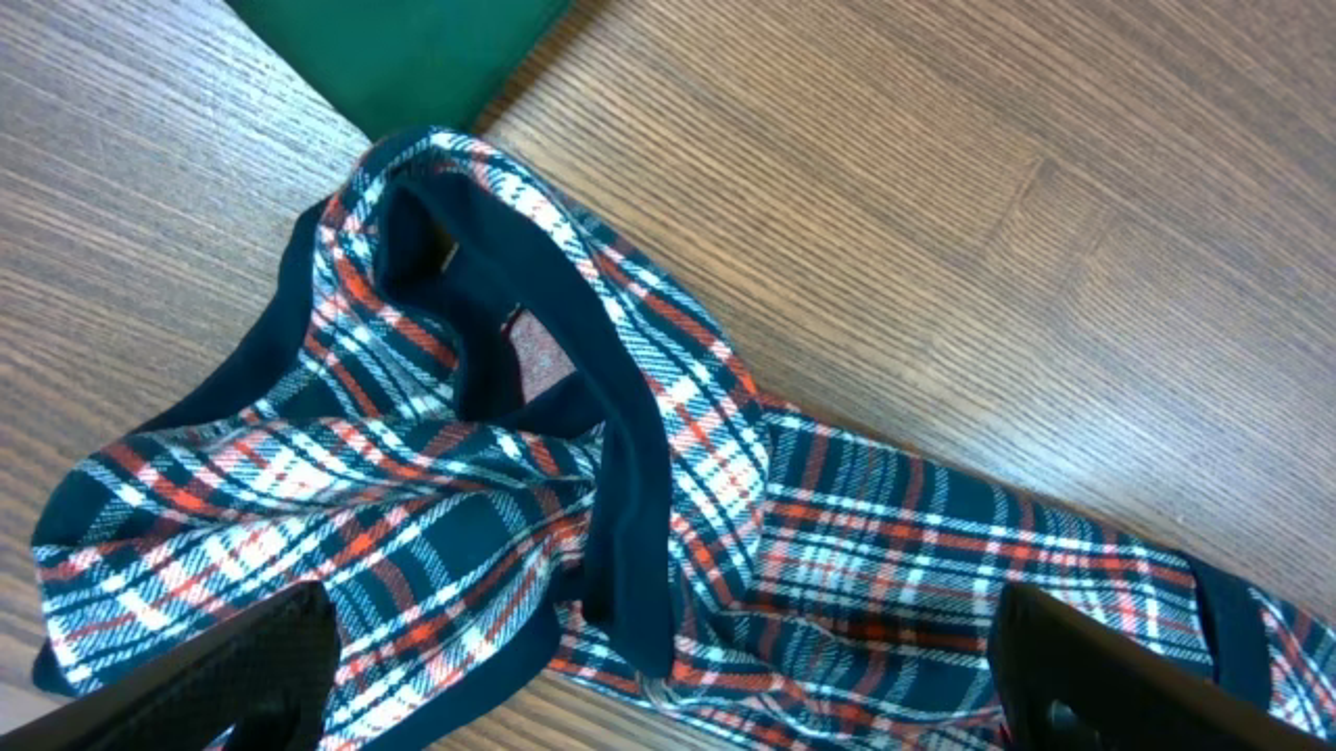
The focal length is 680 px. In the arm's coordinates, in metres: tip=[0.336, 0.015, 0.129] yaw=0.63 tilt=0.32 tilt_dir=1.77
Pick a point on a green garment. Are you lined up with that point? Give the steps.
Green garment: at (410, 61)
Where the gripper would land: (610, 405)
Error right in the image ≈ -0.055 m
Error up in the image ≈ 0.101 m
Image right, in the arm's axes = (cos(yaw), sin(yaw)) = (cos(0.63), sin(0.63)) = (0.808, 0.589)
Image up, in the arm's axes = (-sin(yaw), cos(yaw)) = (-0.589, 0.808)
Move = error right · image right + error up · image up = -0.055 · (0.808, 0.589) + 0.101 · (-0.589, 0.808) = (-0.104, 0.049) m
Target = tip + move = (0.336, 0.015) + (-0.104, 0.049) = (0.232, 0.064) m
Length of the move = √((-0.104)² + 0.049²) = 0.115 m
Lined up (within 0.02 m)? 0.115 ≥ 0.02, so no
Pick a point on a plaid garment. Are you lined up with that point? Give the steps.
Plaid garment: at (846, 549)
Where the gripper would land: (610, 405)
Error right in the image ≈ 0.081 m
Error up in the image ≈ -0.050 m
Image right, in the arm's axes = (cos(yaw), sin(yaw)) = (cos(0.63), sin(0.63)) = (0.808, 0.589)
Image up, in the arm's axes = (-sin(yaw), cos(yaw)) = (-0.589, 0.808)
Move = error right · image right + error up · image up = 0.081 · (0.808, 0.589) + (-0.050) · (-0.589, 0.808) = (0.095, 0.007) m
Target = tip + move = (0.336, 0.015) + (0.095, 0.007) = (0.431, 0.022) m
Length of the move = √(0.095² + 0.007²) = 0.095 m
Lined up (within 0.02 m)? 0.095 ≥ 0.02, so no
